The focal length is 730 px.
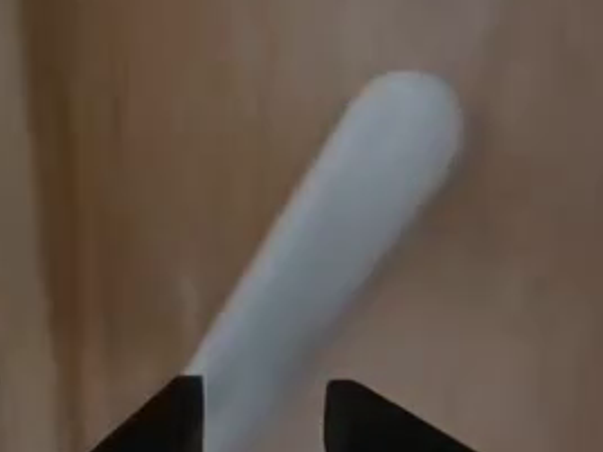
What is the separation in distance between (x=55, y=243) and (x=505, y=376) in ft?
0.27

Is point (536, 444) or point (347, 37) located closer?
point (347, 37)

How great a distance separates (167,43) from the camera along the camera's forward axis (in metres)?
0.10

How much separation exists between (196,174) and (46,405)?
0.05m

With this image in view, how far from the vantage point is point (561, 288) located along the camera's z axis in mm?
133

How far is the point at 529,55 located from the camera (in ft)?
0.39

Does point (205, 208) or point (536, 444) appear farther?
point (536, 444)

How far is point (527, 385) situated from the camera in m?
0.14

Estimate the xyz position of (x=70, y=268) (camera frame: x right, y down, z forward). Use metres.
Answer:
(-0.036, 0.007, 0.110)

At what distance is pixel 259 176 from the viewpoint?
0.374ft

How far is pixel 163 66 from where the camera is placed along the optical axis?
10.6 centimetres

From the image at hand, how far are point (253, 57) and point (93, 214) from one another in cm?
3.3

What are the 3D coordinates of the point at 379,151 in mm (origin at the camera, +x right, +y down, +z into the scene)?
(11, -11, 116)

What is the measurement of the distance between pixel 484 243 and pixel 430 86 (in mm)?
29

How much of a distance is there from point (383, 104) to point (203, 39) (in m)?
0.03

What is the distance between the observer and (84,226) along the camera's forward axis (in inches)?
4.30

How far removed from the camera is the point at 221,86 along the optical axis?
0.358 feet

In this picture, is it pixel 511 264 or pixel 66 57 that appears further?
pixel 511 264

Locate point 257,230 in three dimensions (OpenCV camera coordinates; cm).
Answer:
(-0.7, 0.1, 11.6)

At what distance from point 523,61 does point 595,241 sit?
0.04 m

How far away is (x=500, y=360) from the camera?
0.13 meters
